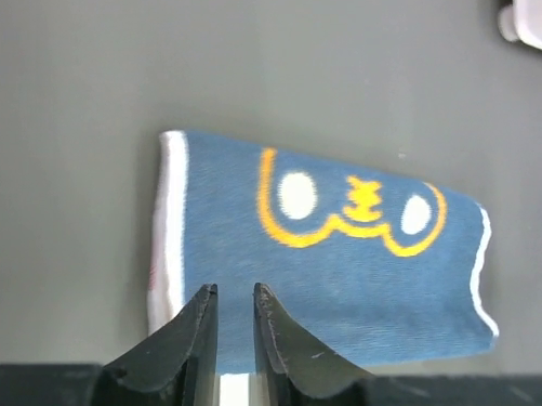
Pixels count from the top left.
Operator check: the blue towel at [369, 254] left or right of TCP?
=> right
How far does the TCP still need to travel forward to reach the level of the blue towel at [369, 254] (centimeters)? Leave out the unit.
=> 8.8
